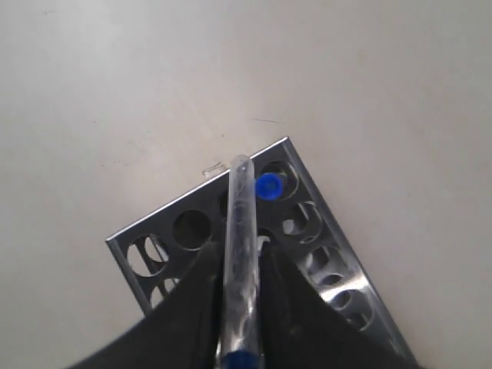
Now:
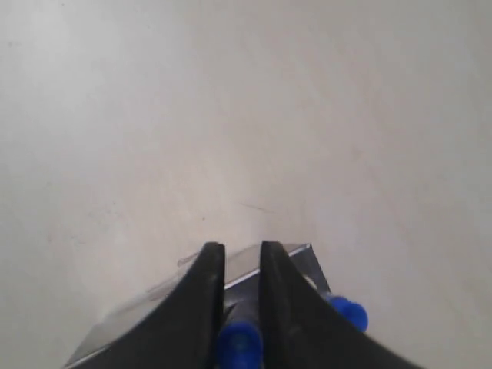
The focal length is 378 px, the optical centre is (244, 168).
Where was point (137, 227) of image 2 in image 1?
[169, 148]
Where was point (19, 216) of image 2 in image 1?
[76, 149]
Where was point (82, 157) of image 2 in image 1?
[116, 95]
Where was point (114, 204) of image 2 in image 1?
[147, 131]
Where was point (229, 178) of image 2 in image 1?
[241, 98]
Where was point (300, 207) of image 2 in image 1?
[309, 115]
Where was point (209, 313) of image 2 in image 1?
on the gripper
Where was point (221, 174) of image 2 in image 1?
[233, 94]
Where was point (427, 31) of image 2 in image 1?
out of view
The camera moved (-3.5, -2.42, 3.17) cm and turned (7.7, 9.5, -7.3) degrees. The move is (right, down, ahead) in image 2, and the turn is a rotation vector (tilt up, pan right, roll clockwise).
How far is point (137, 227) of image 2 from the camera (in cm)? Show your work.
Same point in image 1: (169, 148)
Lens distortion: small
With the camera's turn undone = (169, 148) rotated by (-7.7, -9.5, 7.3) degrees = (101, 185)
Parallax in y = 185 − 227 = -42 px
Pixels from centre = 185 − 168 = 17 px
Depth = (focal length × move down − pixels from centre × move ahead) / parallax = (378 × (-2.42) − 17 × 3.17) / (-42) = (-914.76 − 53.89) / (-42) = -968.65 / (-42) = 23.1 cm
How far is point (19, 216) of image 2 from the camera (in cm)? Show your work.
Same point in image 1: (76, 149)
Lens distortion: small
With the camera's turn undone = (76, 149) rotated by (-7.7, -9.5, 7.3) degrees = (-4, 173)
Parallax in y = 173 − 216 = -43 px
Pixels from centre = 173 − 168 = 5 px
Depth = (focal length × move down − pixels from centre × move ahead) / parallax = (378 × (-2.42) − 5 × 3.17) / (-43) = (-914.76 − 15.85) / (-43) = -930.61 / (-43) = 21.6 cm
